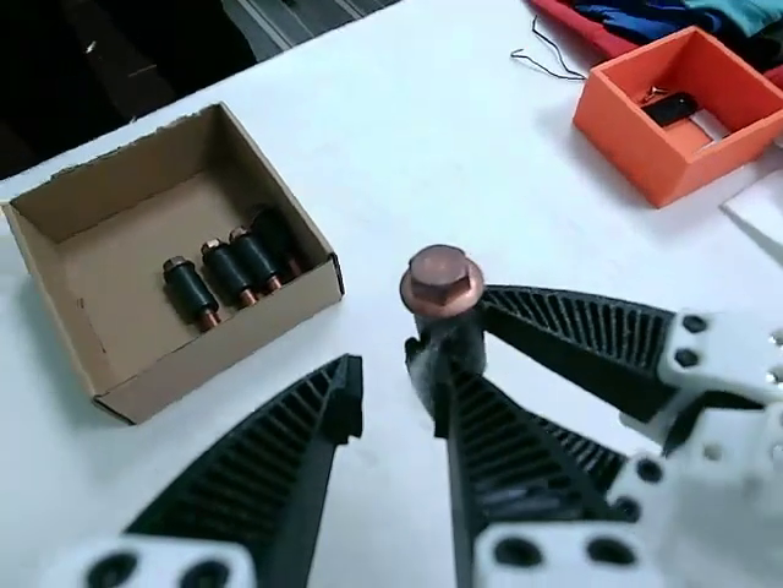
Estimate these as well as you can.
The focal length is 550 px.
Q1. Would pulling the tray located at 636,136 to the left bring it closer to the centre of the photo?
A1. yes

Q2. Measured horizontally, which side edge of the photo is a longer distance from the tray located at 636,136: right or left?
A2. left

